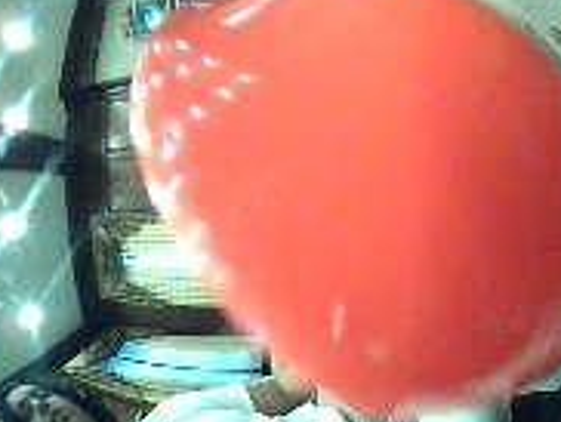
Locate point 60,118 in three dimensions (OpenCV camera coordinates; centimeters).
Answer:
(-335.7, -129.1, 249.3)

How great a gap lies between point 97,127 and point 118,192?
3.510ft

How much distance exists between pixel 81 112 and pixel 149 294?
302.9 cm

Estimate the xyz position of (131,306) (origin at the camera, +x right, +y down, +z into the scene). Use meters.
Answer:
(-2.233, 1.595, 3.200)

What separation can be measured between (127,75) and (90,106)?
83.9 cm

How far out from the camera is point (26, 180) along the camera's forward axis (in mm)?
2076

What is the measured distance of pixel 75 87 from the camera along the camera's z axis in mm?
2444

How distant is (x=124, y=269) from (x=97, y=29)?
3.832 metres

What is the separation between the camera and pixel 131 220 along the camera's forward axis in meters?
2.979

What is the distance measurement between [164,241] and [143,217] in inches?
18.15

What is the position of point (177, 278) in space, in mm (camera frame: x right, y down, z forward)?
(-1423, 1011, 3188)

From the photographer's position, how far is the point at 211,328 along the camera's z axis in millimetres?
3373

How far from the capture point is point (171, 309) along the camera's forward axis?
10.713 ft

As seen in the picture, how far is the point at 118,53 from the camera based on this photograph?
2.439 metres

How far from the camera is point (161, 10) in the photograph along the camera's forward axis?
7.447ft

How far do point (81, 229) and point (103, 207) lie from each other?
56.6 centimetres

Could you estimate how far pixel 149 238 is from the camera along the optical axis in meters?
3.044

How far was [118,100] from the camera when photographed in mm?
2711
